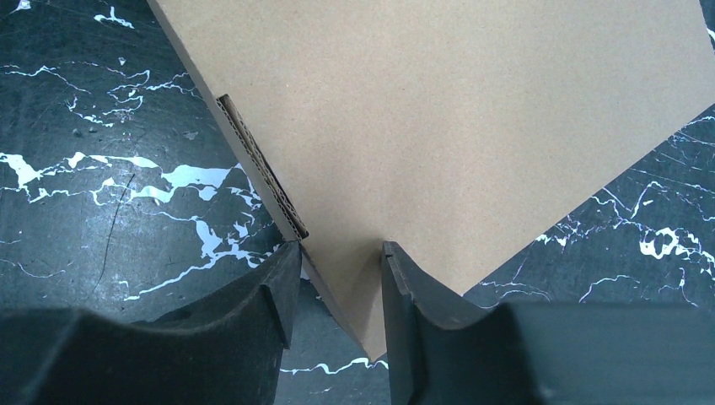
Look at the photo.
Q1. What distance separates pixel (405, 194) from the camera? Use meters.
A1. 0.151 m.

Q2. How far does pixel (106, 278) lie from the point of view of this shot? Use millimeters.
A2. 174 mm.

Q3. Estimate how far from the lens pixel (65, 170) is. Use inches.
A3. 6.6 in.

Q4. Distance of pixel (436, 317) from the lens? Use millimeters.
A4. 69 mm.

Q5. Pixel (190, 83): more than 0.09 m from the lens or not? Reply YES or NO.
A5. YES.

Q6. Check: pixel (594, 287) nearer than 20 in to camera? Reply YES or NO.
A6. YES.

